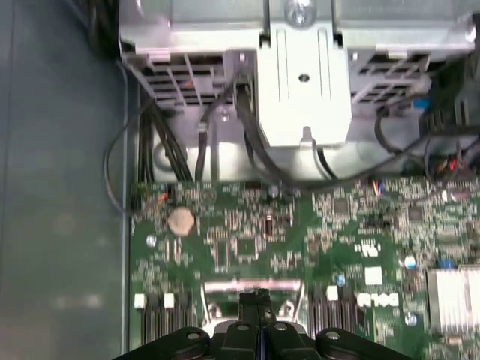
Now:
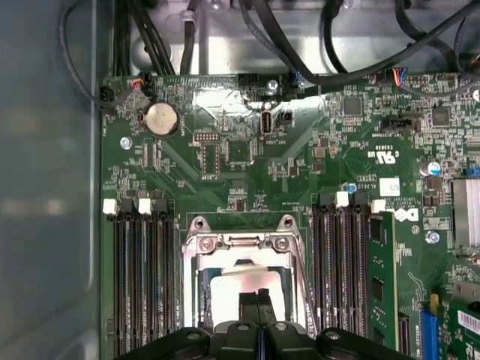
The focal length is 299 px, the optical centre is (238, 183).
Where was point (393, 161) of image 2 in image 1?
[376, 254]
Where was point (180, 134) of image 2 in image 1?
[196, 233]
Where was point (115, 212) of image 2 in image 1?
[143, 306]
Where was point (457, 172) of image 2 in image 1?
[431, 263]
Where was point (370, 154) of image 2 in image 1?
[356, 248]
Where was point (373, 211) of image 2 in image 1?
[358, 303]
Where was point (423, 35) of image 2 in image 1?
[398, 152]
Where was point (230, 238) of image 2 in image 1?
hidden
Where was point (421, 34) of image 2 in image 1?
[396, 151]
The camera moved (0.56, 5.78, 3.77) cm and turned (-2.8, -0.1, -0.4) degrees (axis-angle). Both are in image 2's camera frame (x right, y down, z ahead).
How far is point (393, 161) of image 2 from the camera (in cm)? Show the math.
Same point in image 1: (376, 254)
Lens distortion: small
Corrected for the turn = (376, 254) rotated by (2.8, 0.1, 0.4) degrees = (375, 240)
Disparity in y = 240 - 161 = 79 px
Pixels from centre = 240 - 183 = 57 px
Depth = (focal length × move down - pixels from centre × move ahead) / disparity = (299 × 5.78 - 57 × 3.77) / 79 = (1728.22 - 214.89) / 79 = 1513.33 / 79 = 19.2 cm
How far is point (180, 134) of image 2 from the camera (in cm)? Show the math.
Same point in image 1: (196, 233)
Lens distortion: small
Corrected for the turn = (196, 233) rotated by (2.8, 0.1, 0.4) degrees = (197, 218)
Disparity in y = 218 - 134 = 84 px
Pixels from centre = 218 - 183 = 35 px
Depth = (focal length × move down - pixels from centre × move ahead) / disparity = (299 × 5.78 - 35 × 3.77) / 84 = (1728.22 - 131.95) / 84 = 1596.27 / 84 = 19.0 cm
